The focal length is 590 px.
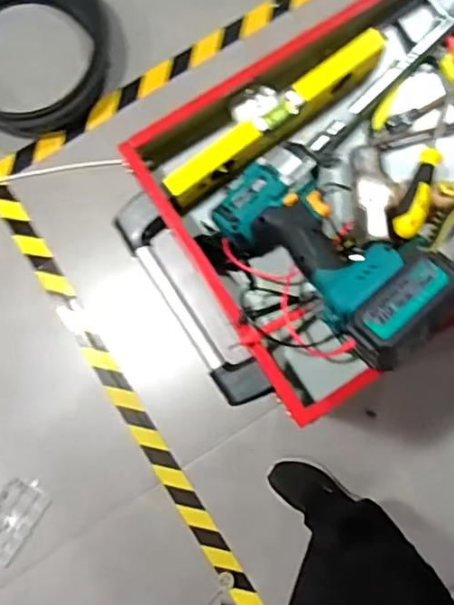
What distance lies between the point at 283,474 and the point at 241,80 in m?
0.845

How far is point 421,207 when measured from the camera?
0.606 metres

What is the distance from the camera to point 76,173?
1.339 meters

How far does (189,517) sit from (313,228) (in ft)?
2.879

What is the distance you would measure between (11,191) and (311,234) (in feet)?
3.271

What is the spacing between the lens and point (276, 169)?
0.621 m

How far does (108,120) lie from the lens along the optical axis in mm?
1419

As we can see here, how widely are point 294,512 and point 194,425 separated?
28.3 cm

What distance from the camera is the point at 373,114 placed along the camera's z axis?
2.218 feet

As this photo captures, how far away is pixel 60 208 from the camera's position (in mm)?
1349

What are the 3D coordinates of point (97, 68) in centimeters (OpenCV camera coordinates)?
(-28.5, -53.0, 138.3)

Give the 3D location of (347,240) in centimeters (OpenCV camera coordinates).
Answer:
(13.6, -6.9, 64.5)

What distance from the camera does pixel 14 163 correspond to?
1415 millimetres

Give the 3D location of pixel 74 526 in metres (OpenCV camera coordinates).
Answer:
(-0.319, 0.481, 1.306)

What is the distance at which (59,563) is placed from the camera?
130.3 centimetres

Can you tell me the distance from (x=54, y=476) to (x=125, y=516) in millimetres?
176

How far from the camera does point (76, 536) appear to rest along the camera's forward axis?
1.304 m
